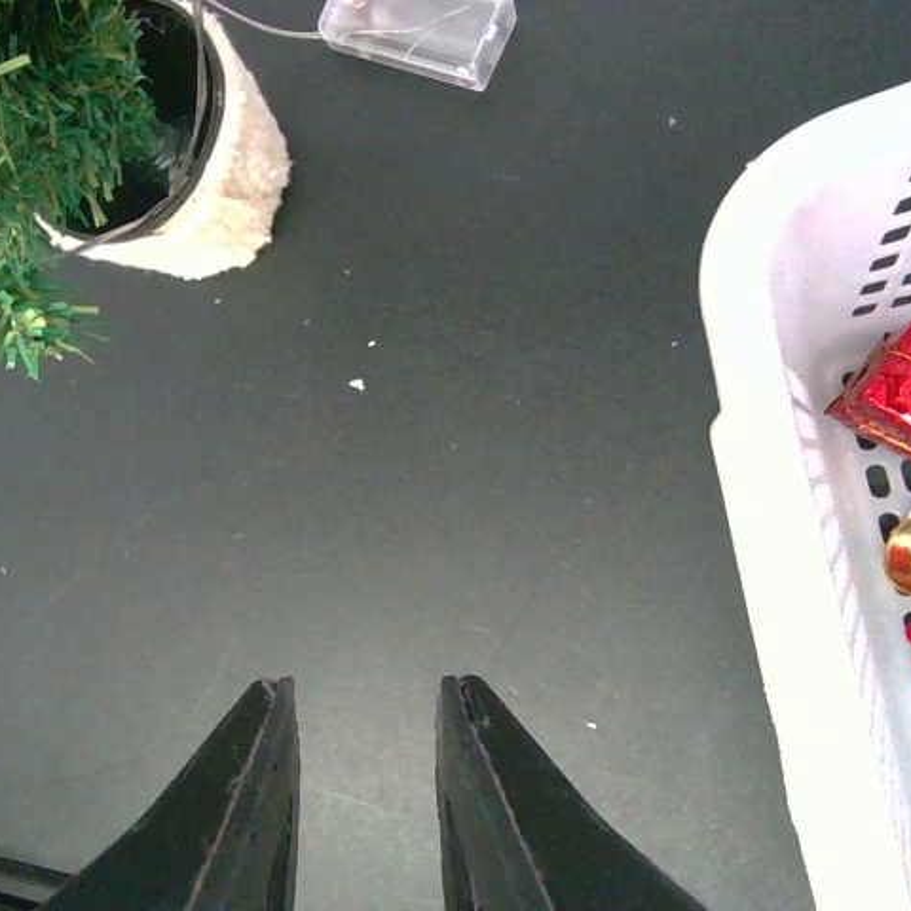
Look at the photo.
The white perforated plastic basket at (836,236) is located 17.3 cm from the end effector's fingertips.
The red present at (898,399) is located 19.6 cm from the end effector's fingertips.
